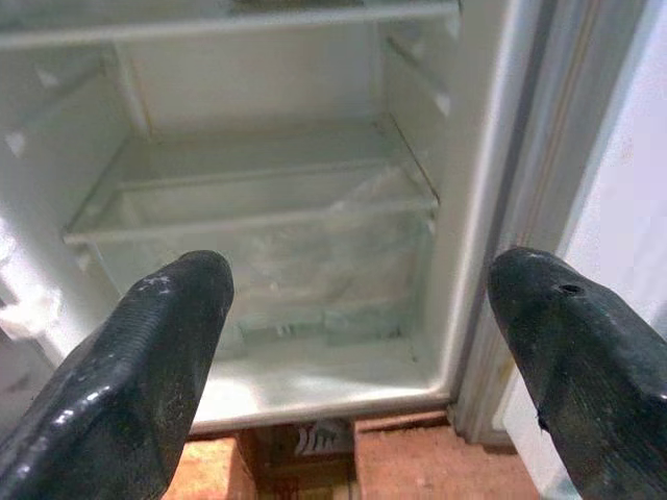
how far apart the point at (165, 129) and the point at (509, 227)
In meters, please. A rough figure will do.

That's roughly 0.52 m.

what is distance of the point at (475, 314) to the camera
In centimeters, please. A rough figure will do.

That's 40 cm.

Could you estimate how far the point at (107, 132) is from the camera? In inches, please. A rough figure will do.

Around 21 in.

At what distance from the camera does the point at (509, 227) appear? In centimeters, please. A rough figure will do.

That's 31 cm.

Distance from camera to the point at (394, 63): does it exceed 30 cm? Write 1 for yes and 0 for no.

1

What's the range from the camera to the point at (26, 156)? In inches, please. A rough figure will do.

It's roughly 15 in from the lens.

